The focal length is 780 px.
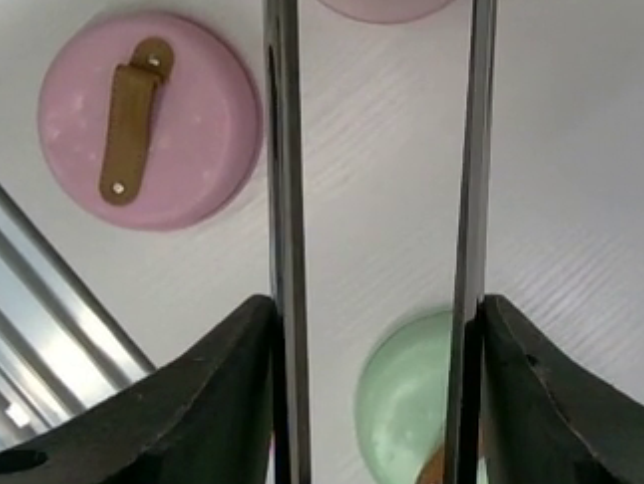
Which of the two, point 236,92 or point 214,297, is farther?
point 214,297

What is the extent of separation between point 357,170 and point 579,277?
122 mm

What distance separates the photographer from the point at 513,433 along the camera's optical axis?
104 mm

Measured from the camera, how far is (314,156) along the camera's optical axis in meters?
0.391

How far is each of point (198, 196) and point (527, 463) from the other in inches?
11.98

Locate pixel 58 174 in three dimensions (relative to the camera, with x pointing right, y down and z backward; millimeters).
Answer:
(-127, -33, -391)

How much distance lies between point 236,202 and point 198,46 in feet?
0.260

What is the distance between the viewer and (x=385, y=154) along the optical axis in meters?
0.385

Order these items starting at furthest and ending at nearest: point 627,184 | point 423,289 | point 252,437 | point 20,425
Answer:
point 20,425 > point 423,289 > point 627,184 > point 252,437

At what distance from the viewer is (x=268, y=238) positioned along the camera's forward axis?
402 mm

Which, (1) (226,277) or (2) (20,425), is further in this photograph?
(2) (20,425)

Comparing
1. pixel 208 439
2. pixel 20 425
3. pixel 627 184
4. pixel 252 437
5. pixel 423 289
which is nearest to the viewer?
pixel 208 439

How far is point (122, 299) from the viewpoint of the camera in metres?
0.421

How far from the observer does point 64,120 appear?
38.4cm

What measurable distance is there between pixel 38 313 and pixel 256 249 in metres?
0.123

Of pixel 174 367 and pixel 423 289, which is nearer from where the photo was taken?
pixel 174 367

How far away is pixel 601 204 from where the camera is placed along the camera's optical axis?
371 mm

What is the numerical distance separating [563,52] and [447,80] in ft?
0.187

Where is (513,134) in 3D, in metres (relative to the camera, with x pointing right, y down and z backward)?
(0.093, -0.052, -0.373)

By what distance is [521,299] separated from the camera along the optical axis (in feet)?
1.263

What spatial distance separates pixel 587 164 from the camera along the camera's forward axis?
0.369 m

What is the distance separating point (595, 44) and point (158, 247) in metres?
0.241

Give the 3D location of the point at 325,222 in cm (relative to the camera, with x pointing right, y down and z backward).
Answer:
(0.3, -1.0, -39.5)
